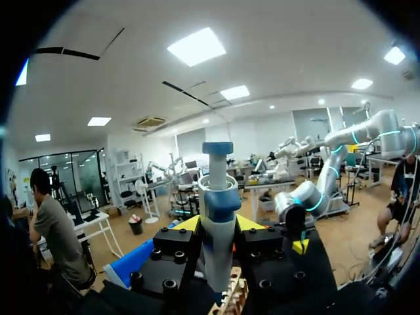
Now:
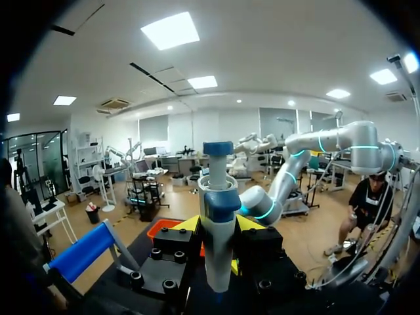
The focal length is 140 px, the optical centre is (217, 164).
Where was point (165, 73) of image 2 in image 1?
[197, 88]
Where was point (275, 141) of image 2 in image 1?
[313, 142]
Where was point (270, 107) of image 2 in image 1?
[302, 109]
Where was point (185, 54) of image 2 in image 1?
[214, 68]
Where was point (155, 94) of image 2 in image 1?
[190, 109]
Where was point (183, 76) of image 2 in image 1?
[215, 89]
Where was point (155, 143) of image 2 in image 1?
[195, 156]
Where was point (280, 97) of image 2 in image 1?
[310, 97]
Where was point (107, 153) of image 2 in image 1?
[150, 168]
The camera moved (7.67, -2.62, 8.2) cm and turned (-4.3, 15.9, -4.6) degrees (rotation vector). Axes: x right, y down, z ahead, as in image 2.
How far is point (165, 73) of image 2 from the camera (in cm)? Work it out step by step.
Same point in image 1: (197, 88)
Lens distortion: too large to triangulate
Estimated depth ≈ 212.3 cm
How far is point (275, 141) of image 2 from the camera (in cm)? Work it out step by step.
Same point in image 1: (313, 142)
Lens distortion: too large to triangulate
Estimated depth ≈ 159.1 cm
